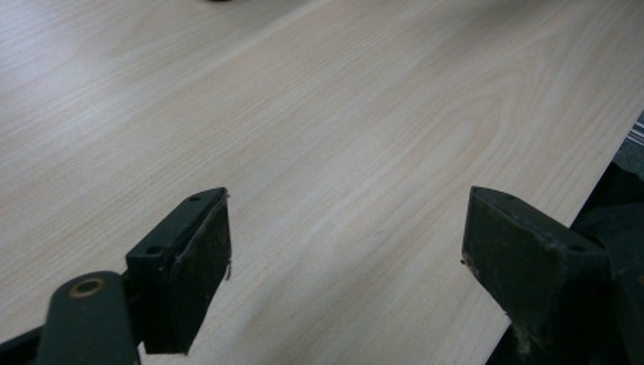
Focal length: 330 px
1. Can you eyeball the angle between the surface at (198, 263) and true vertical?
Around 4 deg
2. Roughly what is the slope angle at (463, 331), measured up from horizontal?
Around 0 deg
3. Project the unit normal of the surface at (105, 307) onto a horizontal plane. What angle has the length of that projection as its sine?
Around 39 deg
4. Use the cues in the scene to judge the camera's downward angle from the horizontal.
Around 59 deg
